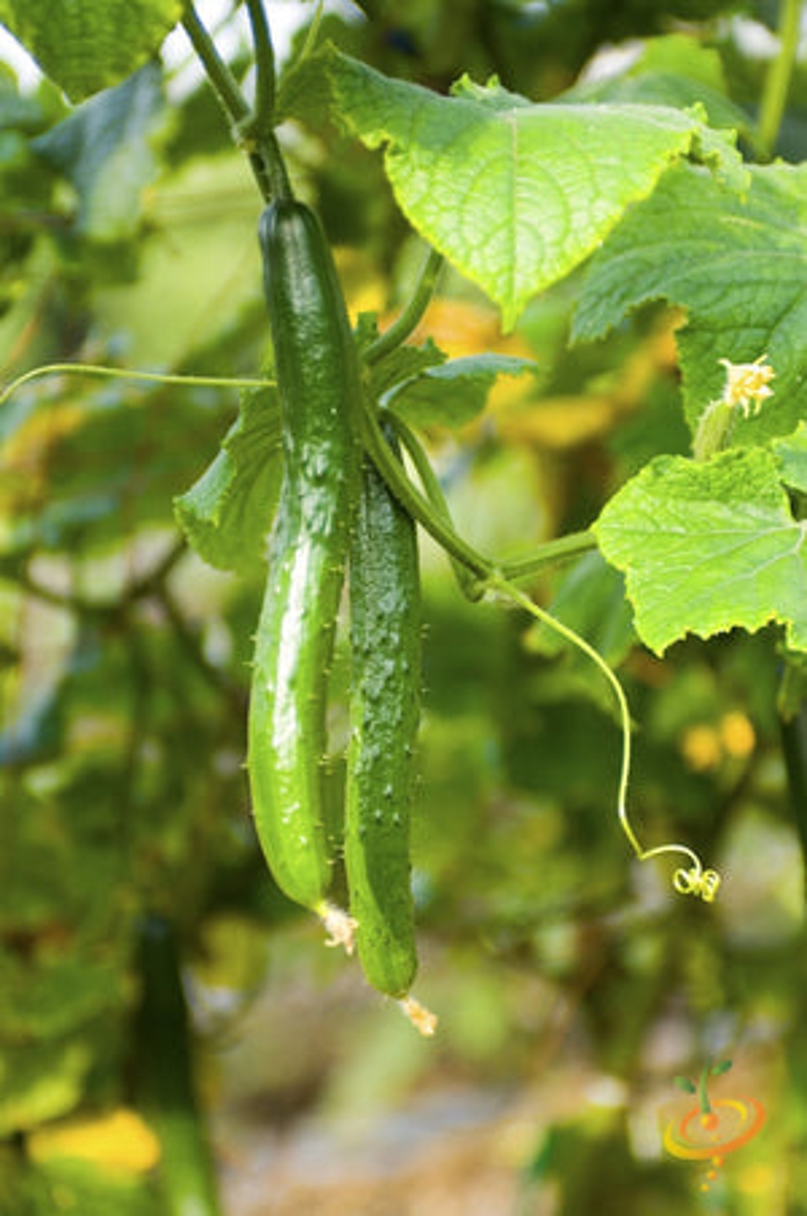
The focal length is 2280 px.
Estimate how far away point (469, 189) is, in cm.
73.8
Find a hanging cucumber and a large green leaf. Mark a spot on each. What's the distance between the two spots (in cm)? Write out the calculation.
Hanging cucumber: at (302, 550), depth: about 77.8 cm
Large green leaf: at (515, 170), depth: about 74.4 cm
Gap in the image plane: about 14.2 cm
Depth gap = 77.8 - 74.4 = 3.4 cm
Distance = sqrt(gap in the image plane^2 + depth gap^2) = sqrt(14.2^2 + 3.4^2) = 14.6 cm
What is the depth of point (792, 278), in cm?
88.0
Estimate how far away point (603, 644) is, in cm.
105.1
